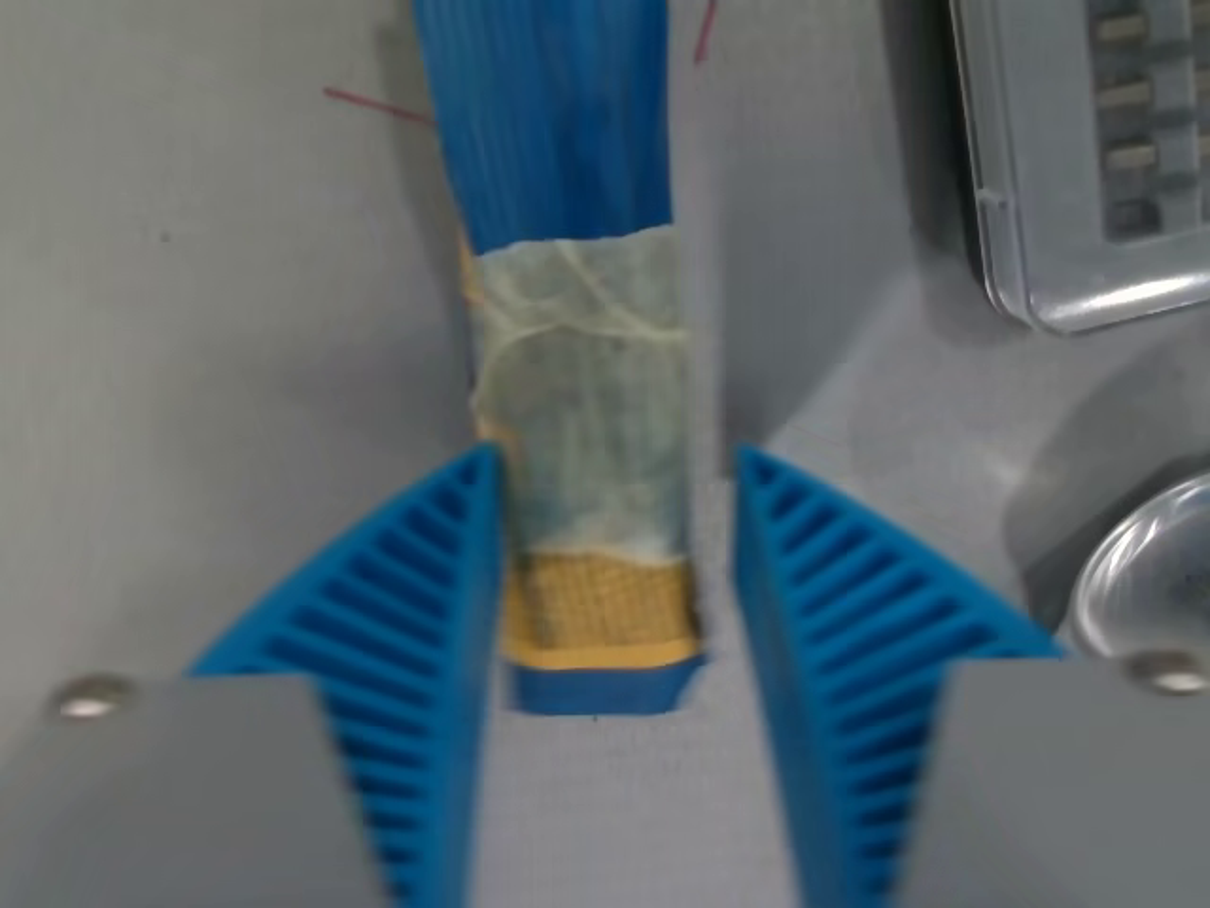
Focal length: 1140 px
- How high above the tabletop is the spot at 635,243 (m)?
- 0.04 m
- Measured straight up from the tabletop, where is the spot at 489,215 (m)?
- 0.04 m
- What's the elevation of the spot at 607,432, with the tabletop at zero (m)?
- 0.04 m
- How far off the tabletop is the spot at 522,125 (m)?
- 0.04 m
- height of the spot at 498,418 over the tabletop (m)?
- 0.04 m
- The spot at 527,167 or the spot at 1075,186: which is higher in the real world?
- the spot at 527,167
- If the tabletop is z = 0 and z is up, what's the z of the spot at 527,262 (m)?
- 0.04 m
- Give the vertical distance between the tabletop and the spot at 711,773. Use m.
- 0.00 m
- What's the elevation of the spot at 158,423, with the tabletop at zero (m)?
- 0.00 m
